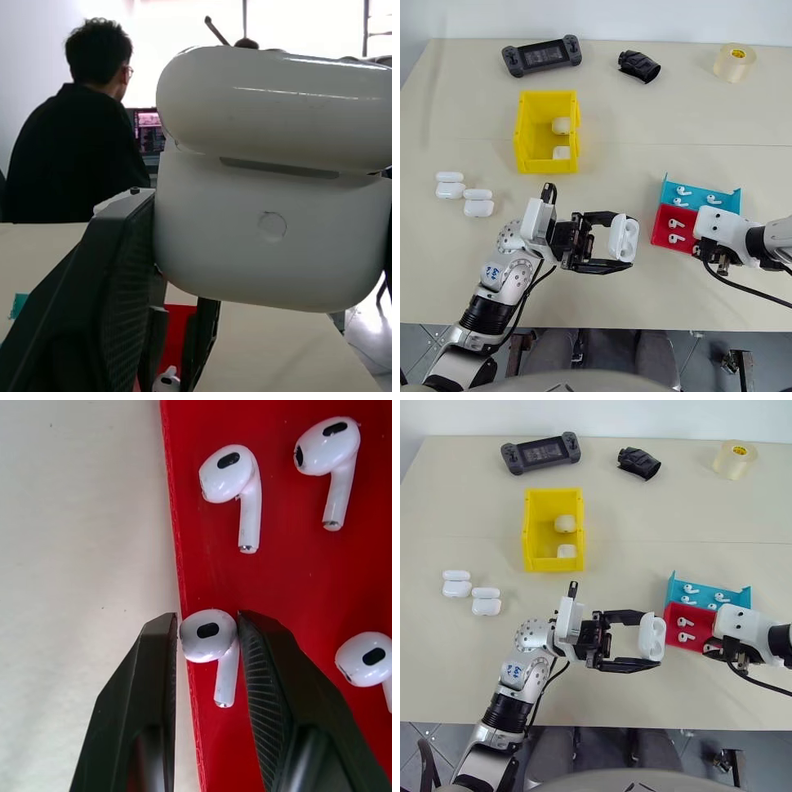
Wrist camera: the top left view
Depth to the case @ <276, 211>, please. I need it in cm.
8.4 centimetres.
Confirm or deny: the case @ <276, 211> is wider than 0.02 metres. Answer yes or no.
Yes.
